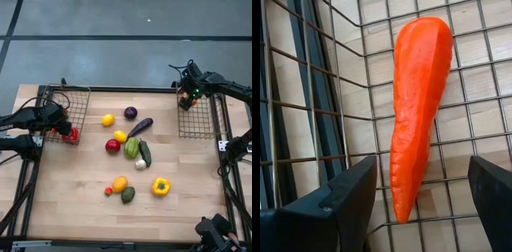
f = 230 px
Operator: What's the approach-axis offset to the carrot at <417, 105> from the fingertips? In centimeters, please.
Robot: 3.9
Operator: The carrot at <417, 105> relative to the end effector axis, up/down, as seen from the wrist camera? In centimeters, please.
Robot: up by 2.1
